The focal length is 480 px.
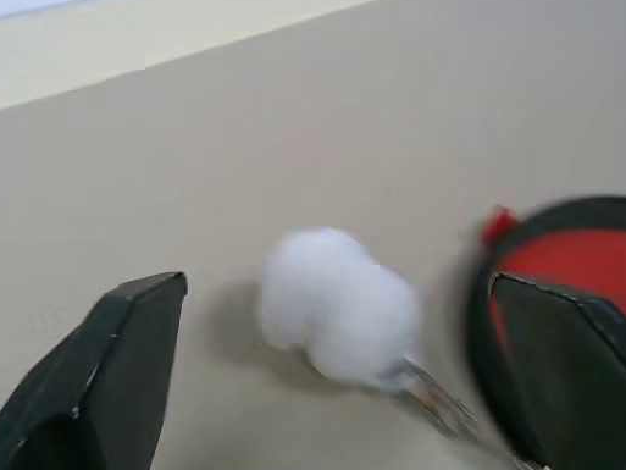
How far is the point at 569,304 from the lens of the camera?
77 millimetres

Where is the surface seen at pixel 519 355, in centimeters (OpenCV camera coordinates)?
(4.0, 2.4, 9.3)

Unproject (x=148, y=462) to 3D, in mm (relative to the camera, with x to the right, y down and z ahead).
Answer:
(-27, 37, 76)

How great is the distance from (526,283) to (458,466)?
0.391ft

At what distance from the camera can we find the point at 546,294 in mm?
84

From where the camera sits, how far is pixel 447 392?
199mm

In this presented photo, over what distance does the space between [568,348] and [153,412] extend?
0.224ft

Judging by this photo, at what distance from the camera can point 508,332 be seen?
9.8 centimetres

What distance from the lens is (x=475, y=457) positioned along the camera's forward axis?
0.183m

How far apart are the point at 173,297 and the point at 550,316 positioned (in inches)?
2.75

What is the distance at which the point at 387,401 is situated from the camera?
19.7 centimetres

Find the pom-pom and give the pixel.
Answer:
(338,308)

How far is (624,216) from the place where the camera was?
0.263 m

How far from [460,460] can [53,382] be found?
16.5 cm

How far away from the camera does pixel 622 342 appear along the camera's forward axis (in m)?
0.068
